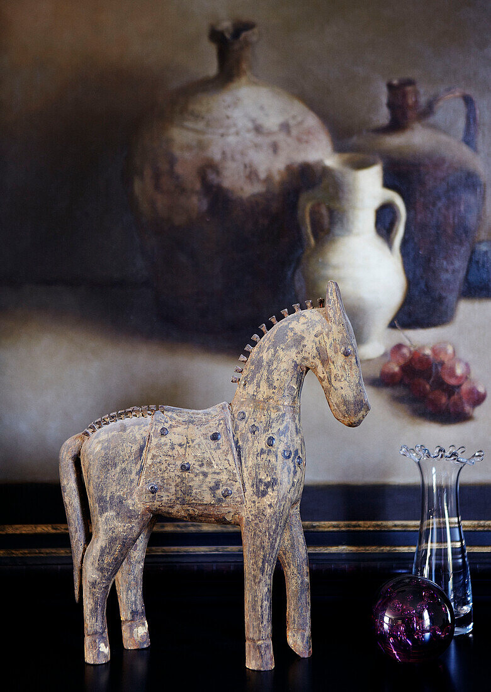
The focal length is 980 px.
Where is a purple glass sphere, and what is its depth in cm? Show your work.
Pixel: (413, 619)
Edges: (401, 576), (424, 660)
Apparent size = √((424 - 401)² + (660 - 576)²) = 87 px
Real size ≈ 9.2 cm
Depth = focal length · real size / apparent size = 980 · 9.2 / 87 = 103.6 cm
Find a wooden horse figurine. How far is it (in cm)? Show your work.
Pixel: (212, 478)
Edges: (84, 625), (350, 326)
Apparent size = √((350 - 84)² + (625 - 326)²) = 400 px
Real size ≈ 42.4 cm
Depth = focal length · real size / apparent size = 980 · 42.4 / 400 = 103.9 cm
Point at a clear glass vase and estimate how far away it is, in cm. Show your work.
Pixel: (444, 527)
Edges: (437, 447), (456, 634)
Apparent size = √((456 - 437)² + (634 - 447)²) = 188 px
Real size ≈ 21.9 cm
Depth = focal length · real size / apparent size = 980 · 21.9 / 188 = 114.2 cm
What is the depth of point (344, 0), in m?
1.28
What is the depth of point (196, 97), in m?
1.28
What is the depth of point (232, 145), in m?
1.27
